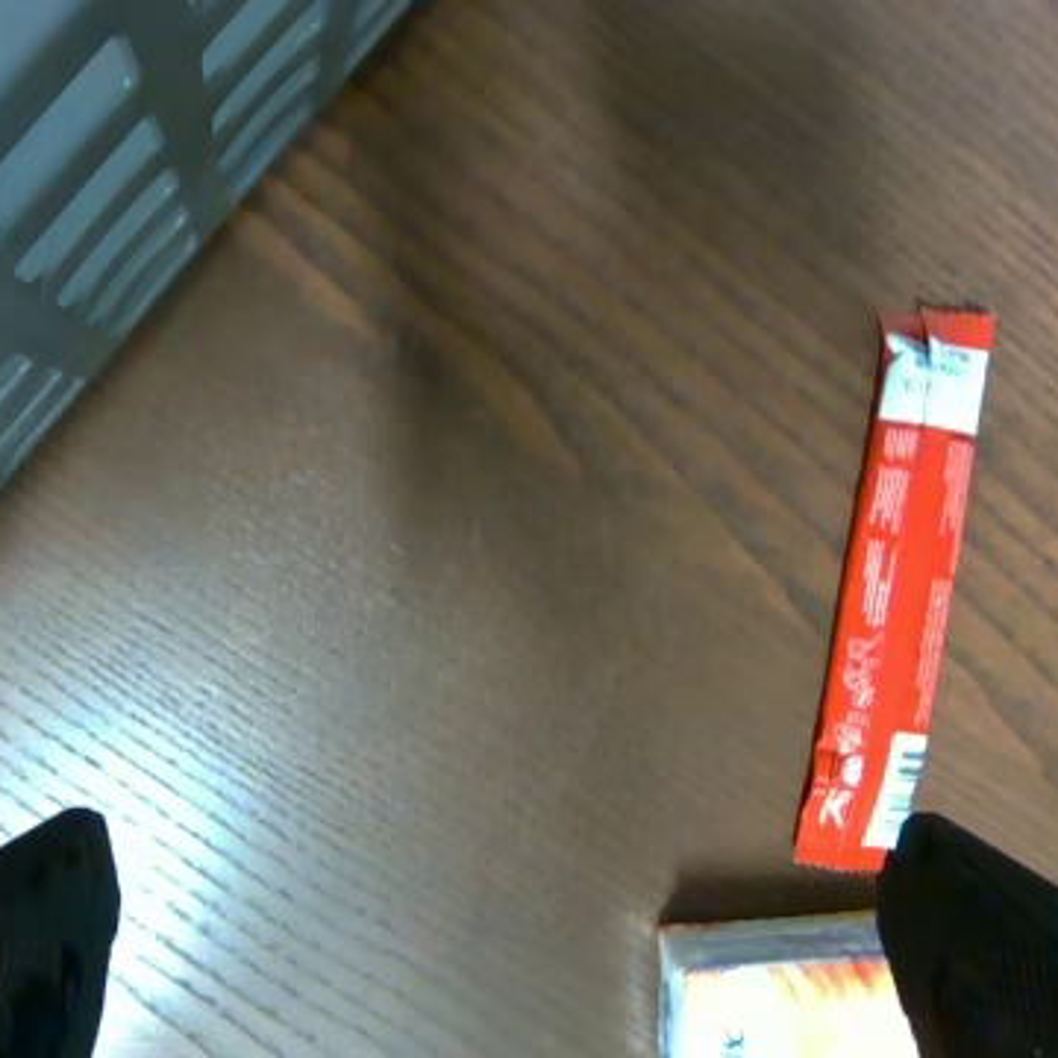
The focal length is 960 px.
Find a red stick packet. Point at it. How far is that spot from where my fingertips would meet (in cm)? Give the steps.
Where the fingertips would meet: pixel (482, 867), depth ≈ 9.5 cm
Red stick packet: pixel (938, 339), depth ≈ 26.3 cm
Ahead = object depth − fingertip depth = 26.3 − 9.5 = 16.8 cm
Right of the fingertips ≈ 12.4 cm
Down from the fingertips ≈ -8.6 cm
Distance = √(ahead² + right² + down²) = √(16.8² + 12.4² + (-8.6)²) = 22.6 cm
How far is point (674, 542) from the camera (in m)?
0.26
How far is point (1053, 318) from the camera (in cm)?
27.5
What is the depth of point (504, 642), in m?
0.25
